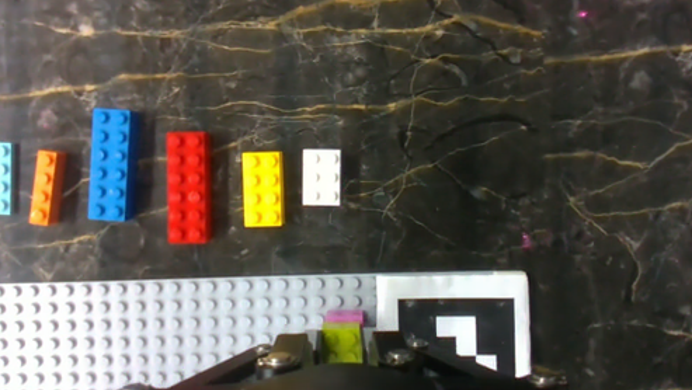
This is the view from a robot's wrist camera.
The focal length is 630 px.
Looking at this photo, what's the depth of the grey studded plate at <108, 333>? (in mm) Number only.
287
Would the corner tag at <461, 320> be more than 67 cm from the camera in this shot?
no
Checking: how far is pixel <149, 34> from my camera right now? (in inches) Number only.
10.9
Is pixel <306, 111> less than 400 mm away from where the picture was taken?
yes
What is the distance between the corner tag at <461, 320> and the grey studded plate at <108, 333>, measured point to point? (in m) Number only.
0.156
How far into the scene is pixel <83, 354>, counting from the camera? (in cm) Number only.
28.8
